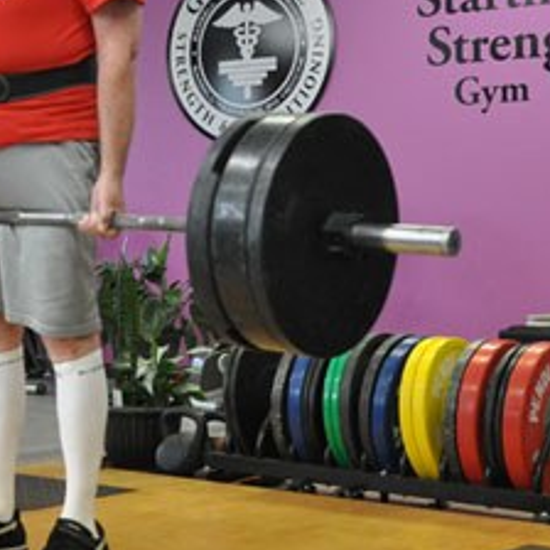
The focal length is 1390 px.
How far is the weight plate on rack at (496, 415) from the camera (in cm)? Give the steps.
Edge pixels: (508, 348), (498, 486)
Real span ≈ 30.2 cm
Span in the image = √((508 − 498)² + (486 − 348)²) = 138 px
Depth = focal length × real span ÷ span in the image = 1390 × 30.2 ÷ 138 = 304.2 cm
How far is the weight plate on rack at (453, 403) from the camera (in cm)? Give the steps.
Edge pixels: (466, 343), (448, 480)
Real span ≈ 30.5 cm
Span in the image = √((466 − 448)² + (480 − 343)²) = 138 px
Depth = focal length × real span ÷ span in the image = 1390 × 30.5 ÷ 138 = 307.2 cm
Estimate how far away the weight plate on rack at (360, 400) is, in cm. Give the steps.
Edge pixels: (381, 332), (354, 467)
Real span ≈ 32.0 cm
Span in the image = √((381 − 354)² + (467 − 332)²) = 138 px
Depth = focal length × real span ÷ span in the image = 1390 × 32.0 ÷ 138 = 322.3 cm
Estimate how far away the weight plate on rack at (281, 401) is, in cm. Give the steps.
Edge pixels: (283, 354), (278, 454)
Real span ≈ 24.3 cm
Span in the image = √((283 − 278)² + (454 − 354)²) = 100 px
Depth = focal length × real span ÷ span in the image = 1390 × 24.3 ÷ 100 = 337.8 cm
